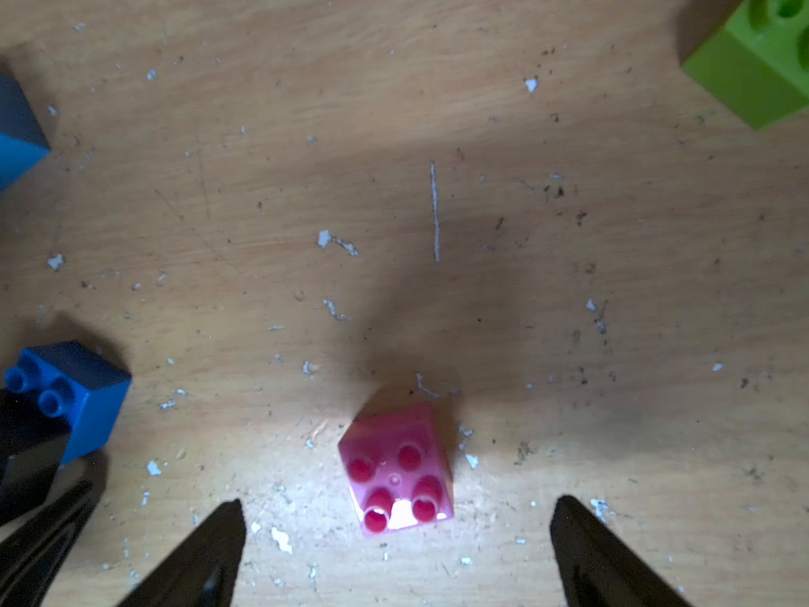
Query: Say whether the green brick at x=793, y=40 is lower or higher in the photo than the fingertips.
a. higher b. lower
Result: a
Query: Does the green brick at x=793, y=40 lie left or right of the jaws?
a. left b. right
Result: b
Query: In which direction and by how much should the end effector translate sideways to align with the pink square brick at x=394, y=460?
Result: right by 0.2 cm
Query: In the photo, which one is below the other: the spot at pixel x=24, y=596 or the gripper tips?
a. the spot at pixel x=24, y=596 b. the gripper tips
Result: a
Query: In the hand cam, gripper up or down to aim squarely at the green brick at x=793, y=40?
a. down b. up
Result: b
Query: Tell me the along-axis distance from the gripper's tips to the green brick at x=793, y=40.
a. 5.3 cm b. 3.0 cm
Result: a
